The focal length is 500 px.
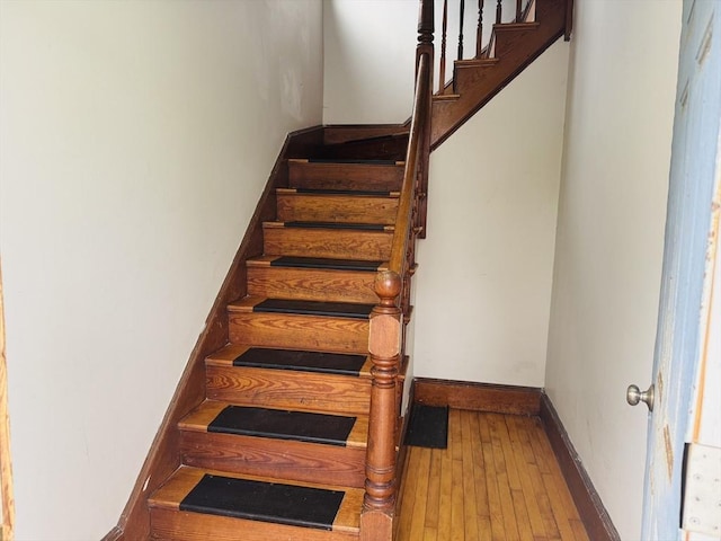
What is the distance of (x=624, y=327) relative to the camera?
68.8 inches

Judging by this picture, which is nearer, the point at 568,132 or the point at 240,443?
the point at 240,443

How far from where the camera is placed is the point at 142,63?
1.75 m

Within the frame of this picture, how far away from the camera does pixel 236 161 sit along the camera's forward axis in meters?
2.59

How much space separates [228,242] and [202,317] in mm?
434

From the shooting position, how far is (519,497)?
2.31 metres

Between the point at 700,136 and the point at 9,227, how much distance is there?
1.41 m

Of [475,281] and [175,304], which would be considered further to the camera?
[475,281]

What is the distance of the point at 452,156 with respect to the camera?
314 cm

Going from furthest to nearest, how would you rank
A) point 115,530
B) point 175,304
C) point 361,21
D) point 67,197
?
point 361,21 → point 175,304 → point 115,530 → point 67,197

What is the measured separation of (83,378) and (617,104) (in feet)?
6.89

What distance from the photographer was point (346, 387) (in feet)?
7.30

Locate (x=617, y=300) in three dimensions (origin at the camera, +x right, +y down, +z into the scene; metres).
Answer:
(0.94, 0.11, 1.83)

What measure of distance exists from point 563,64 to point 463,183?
0.88 m

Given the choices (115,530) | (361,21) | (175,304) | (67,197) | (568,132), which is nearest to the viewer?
(67,197)

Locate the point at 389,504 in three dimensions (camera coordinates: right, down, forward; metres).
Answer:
(0.10, 0.82, 1.76)

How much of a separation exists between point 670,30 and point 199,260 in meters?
1.91

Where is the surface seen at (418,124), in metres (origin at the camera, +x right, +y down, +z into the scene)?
(0.31, -0.77, 2.65)

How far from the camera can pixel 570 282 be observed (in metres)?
2.61

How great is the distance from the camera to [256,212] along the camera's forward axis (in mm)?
2887

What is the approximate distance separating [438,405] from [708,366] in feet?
9.23

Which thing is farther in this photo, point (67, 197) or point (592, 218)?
point (592, 218)

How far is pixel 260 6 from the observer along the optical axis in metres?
2.79
